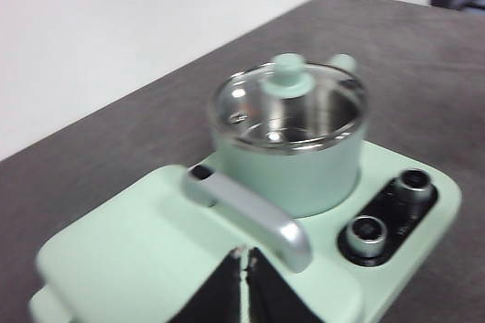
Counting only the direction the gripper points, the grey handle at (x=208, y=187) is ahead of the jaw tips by 23.3 cm.
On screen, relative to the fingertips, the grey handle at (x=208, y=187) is higher.
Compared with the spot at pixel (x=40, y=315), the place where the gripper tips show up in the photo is higher.
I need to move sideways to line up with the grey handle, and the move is 3.4 cm to the left.
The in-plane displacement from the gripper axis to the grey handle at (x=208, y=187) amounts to 3.4 cm to the left and 7.9 cm down.
